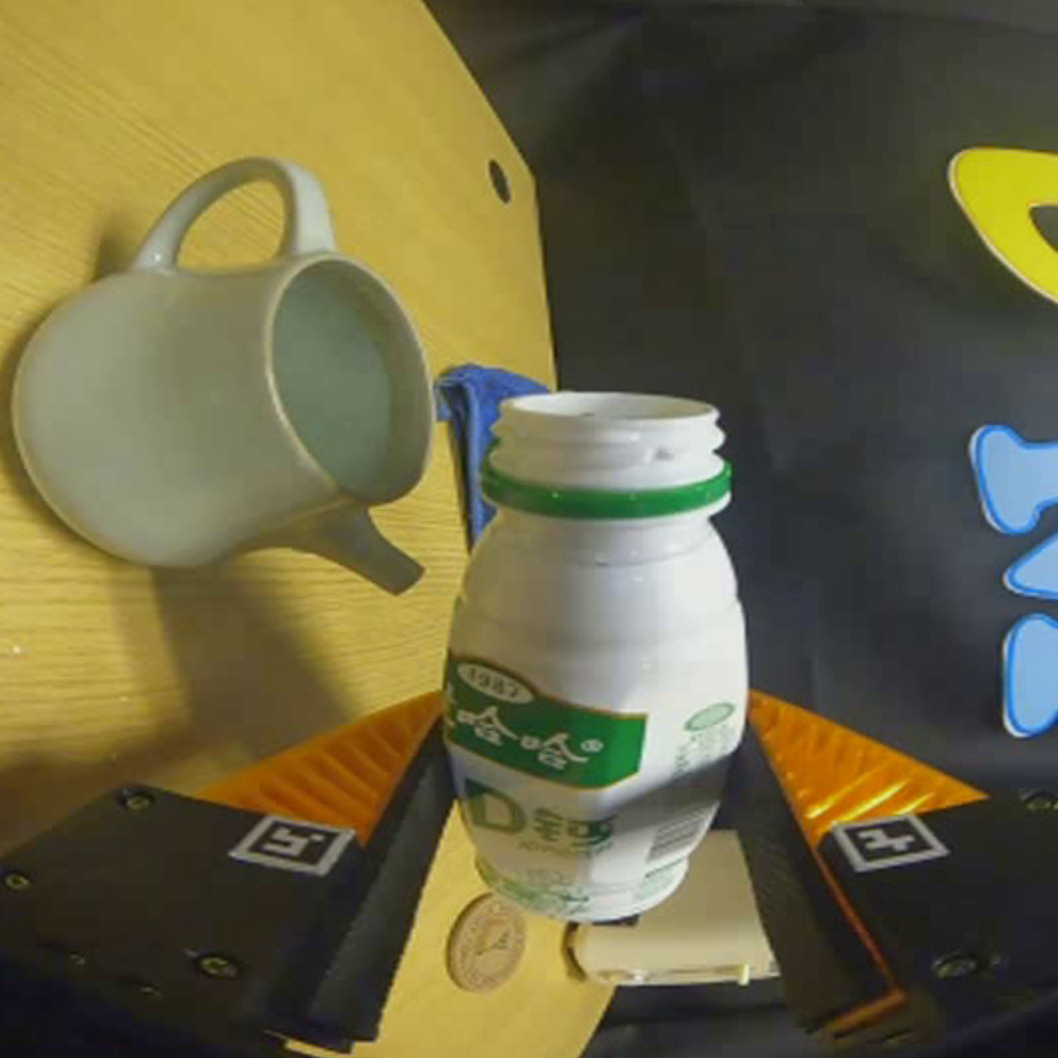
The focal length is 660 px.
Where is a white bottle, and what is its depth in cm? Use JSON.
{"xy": [597, 613], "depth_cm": 9.9}
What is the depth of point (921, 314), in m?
0.501
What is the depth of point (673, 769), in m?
0.108
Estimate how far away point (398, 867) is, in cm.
8.9
